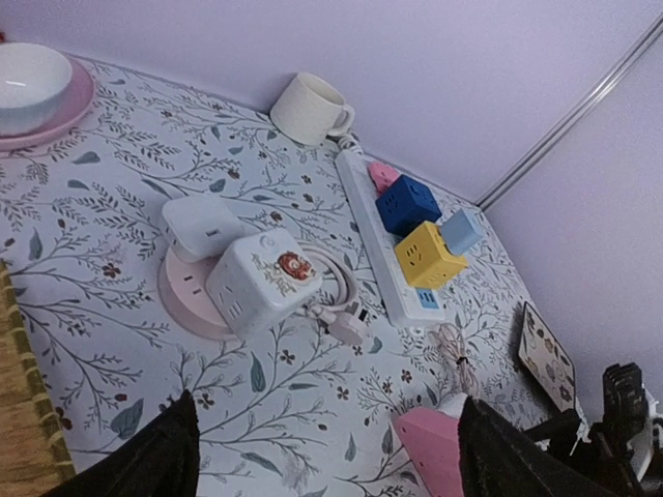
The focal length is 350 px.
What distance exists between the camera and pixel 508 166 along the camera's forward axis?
0.862m

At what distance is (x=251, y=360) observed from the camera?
0.275 meters

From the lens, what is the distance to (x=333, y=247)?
0.431 meters

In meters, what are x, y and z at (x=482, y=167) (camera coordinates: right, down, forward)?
(0.398, -0.197, 0.840)

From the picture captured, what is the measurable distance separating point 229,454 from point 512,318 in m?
0.586

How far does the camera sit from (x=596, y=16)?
1.677 feet

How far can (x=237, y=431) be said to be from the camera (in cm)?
23.0

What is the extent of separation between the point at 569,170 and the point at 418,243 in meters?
0.654

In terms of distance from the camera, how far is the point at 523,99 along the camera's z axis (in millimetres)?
687

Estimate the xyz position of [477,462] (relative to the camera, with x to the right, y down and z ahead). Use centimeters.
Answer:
(4.1, 6.0, 7.9)

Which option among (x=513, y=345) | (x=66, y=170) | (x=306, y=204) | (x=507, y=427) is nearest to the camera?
(x=507, y=427)

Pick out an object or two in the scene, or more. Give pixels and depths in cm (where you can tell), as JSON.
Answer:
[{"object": "white power strip", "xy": [377, 233], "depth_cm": 45.3}, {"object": "white cube socket", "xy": [259, 278], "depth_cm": 22.0}, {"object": "mug", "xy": [309, 108], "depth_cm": 50.1}, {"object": "pink plate", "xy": [80, 101], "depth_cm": 29.4}, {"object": "coiled cable", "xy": [347, 311]}]

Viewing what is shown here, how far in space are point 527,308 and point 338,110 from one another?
0.541 meters

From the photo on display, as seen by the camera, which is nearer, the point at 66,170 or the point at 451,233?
the point at 66,170

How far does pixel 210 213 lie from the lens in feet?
0.937

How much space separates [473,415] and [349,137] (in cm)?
56.9

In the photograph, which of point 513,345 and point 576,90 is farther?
point 576,90

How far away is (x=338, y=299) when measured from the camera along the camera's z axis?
37.5cm
